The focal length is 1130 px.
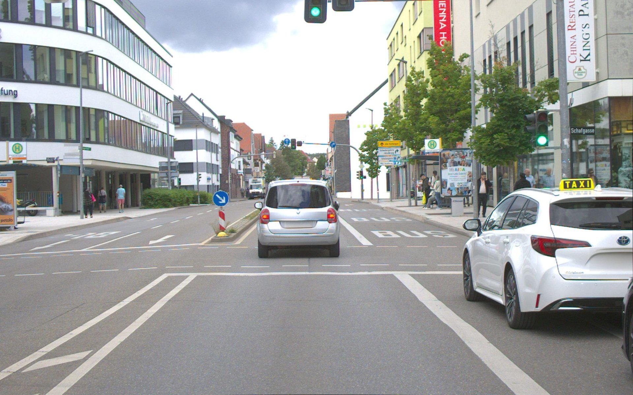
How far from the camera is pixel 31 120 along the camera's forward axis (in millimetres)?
70499

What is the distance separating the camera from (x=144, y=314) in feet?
42.8

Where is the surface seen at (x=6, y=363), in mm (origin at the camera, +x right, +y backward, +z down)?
(-2592, -9511, 1425)

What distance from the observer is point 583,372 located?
909 centimetres

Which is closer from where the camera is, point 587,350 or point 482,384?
point 482,384

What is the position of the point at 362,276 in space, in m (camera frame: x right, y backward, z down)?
(0.78, -18.45, 1.34)

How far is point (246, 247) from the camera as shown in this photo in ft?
86.5

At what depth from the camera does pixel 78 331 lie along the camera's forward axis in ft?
37.5

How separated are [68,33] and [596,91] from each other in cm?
4713

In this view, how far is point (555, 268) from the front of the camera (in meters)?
10.7

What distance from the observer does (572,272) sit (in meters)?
10.6

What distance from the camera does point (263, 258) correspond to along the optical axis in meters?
22.9

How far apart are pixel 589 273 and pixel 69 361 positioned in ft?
15.8

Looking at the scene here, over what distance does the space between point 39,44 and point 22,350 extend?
6352 centimetres

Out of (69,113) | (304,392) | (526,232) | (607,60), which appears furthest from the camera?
(69,113)

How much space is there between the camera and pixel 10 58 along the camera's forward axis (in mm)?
75304

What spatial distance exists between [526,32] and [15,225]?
2093 cm

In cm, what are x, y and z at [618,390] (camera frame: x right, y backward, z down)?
(223, -830, 144)

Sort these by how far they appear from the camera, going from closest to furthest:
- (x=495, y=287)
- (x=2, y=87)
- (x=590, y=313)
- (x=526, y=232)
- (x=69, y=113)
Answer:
(x=590, y=313) < (x=526, y=232) < (x=495, y=287) < (x=2, y=87) < (x=69, y=113)

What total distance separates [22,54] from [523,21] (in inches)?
1649

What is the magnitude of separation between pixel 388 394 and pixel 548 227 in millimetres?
3547

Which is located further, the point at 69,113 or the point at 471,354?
the point at 69,113

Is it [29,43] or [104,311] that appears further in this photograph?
[29,43]
